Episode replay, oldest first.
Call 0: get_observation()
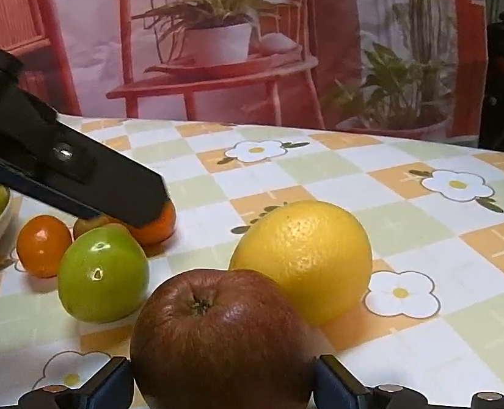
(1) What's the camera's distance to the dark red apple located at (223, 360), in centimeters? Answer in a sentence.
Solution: The range from the camera to the dark red apple located at (223, 360) is 11.5 centimetres.
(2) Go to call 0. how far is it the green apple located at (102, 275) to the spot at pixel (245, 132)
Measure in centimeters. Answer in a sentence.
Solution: The distance from the green apple located at (102, 275) to the spot at pixel (245, 132) is 29.5 centimetres.
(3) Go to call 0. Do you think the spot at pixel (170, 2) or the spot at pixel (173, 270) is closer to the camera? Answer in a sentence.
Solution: Between the spot at pixel (170, 2) and the spot at pixel (173, 270), the lens is nearest to the spot at pixel (173, 270).
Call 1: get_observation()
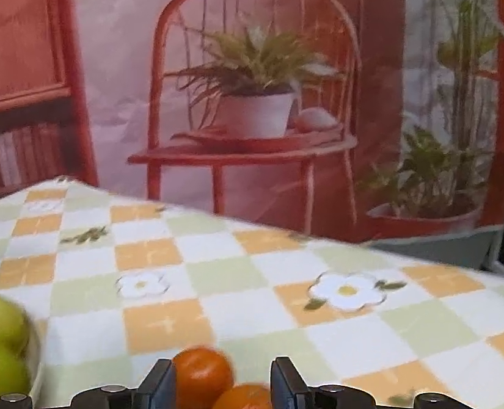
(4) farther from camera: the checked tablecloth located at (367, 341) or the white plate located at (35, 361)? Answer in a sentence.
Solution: Of the checked tablecloth located at (367, 341) and the white plate located at (35, 361), the more distant from the viewpoint is the checked tablecloth.
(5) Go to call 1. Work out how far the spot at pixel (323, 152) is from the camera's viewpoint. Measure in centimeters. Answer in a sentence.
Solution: The spot at pixel (323, 152) has a depth from the camera of 93.2 centimetres.
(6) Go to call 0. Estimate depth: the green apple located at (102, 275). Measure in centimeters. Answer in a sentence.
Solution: The z-distance from the camera to the green apple located at (102, 275) is 20.1 centimetres.
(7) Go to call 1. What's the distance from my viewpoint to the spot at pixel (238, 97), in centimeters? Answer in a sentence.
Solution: The spot at pixel (238, 97) has a depth from the camera of 85.0 centimetres.
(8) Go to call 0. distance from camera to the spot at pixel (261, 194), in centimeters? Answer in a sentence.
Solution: The photo places the spot at pixel (261, 194) at a depth of 33.5 centimetres.
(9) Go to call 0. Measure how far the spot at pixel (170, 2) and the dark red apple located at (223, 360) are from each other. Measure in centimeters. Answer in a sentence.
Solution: The actual distance between the spot at pixel (170, 2) and the dark red apple located at (223, 360) is close to 89.6 centimetres.
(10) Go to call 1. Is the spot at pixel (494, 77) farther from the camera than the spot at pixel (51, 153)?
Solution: Yes
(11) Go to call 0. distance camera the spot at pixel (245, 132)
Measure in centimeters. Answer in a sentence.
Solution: The distance between the lens and the spot at pixel (245, 132) is 46.9 centimetres.
